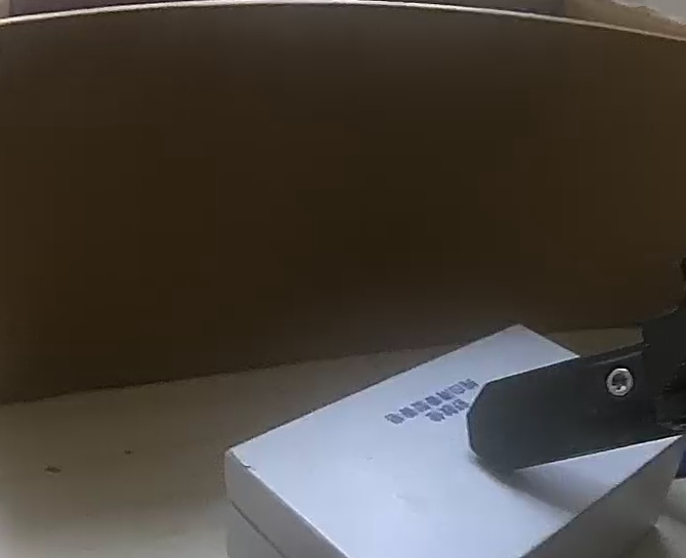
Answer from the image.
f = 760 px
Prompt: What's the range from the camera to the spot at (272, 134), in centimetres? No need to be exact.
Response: It's about 21 centimetres away.

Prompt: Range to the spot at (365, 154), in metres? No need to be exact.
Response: Approximately 0.22 metres.

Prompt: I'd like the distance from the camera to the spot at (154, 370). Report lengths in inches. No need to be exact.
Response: Depth: 9 inches.

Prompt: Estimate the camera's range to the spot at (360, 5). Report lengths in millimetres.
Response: Somewhere near 195 millimetres.

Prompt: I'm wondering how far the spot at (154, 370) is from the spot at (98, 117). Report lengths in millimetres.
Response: 81 millimetres

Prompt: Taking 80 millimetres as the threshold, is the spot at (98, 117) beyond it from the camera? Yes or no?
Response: yes

